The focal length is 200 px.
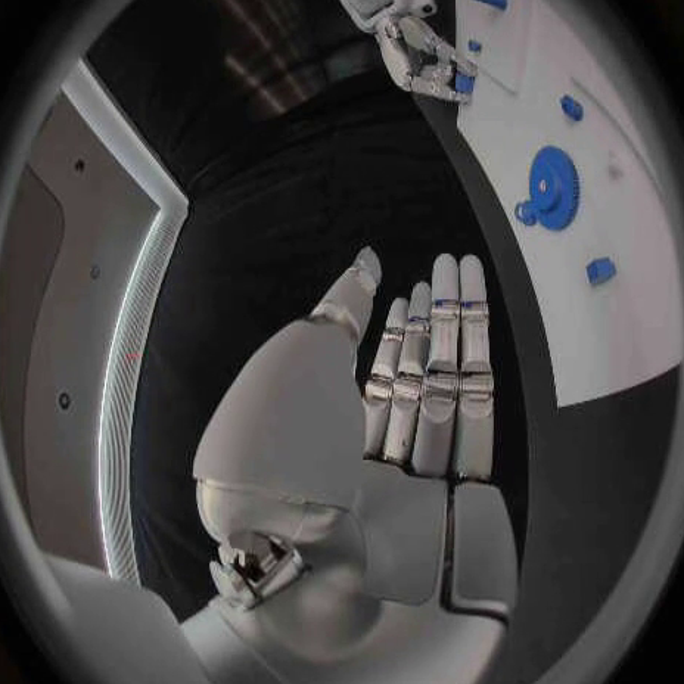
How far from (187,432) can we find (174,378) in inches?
9.48

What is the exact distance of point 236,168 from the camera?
123.1cm

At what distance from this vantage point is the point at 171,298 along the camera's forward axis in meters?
0.924

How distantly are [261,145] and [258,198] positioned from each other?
1.820 feet

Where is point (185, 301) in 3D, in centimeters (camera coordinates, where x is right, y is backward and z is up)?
(-83.6, -87.4, 17.4)

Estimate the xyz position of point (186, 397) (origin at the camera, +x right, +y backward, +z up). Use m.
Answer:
(-0.648, -0.680, -0.184)

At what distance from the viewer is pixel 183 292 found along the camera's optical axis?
35.66 inches

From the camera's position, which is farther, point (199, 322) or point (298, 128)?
point (298, 128)

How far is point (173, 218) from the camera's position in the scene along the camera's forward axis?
110.3 cm

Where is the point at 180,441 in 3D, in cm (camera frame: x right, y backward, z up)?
(-65.2, -61.9, -32.2)

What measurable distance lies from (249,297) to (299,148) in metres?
0.961

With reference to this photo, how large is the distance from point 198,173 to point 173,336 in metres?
1.173

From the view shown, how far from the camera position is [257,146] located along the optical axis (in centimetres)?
116.5

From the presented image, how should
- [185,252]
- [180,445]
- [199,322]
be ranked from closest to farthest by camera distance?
1. [180,445]
2. [199,322]
3. [185,252]

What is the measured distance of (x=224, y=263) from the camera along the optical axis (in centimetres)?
88.1

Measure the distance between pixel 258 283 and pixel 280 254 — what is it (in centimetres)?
13.5

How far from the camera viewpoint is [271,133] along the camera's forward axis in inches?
44.39

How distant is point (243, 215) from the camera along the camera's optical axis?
0.980 meters

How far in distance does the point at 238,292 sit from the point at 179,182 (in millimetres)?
1215

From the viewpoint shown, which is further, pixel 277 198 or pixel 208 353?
pixel 277 198

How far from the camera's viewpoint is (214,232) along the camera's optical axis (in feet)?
3.335

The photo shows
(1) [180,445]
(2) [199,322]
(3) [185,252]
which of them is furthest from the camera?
(3) [185,252]
